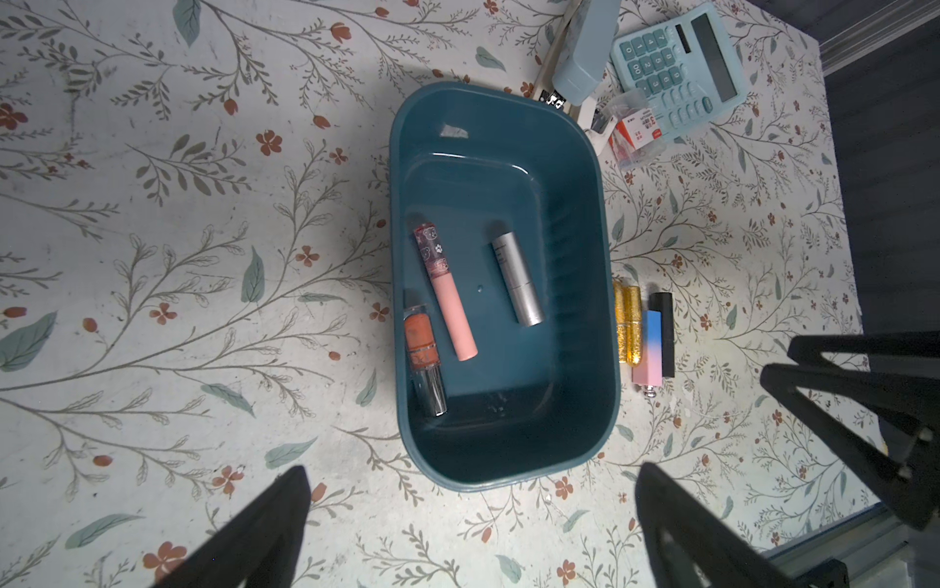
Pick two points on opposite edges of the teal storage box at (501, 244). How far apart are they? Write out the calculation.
Physical size: about 24.4 cm
Endpoints: (494, 90), (512, 483)
Size in pixels = sqrt((512 - 494)^2 + (483 - 90)^2) = 393 px
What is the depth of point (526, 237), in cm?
29.9
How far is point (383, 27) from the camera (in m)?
0.275
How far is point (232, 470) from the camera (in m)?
0.205
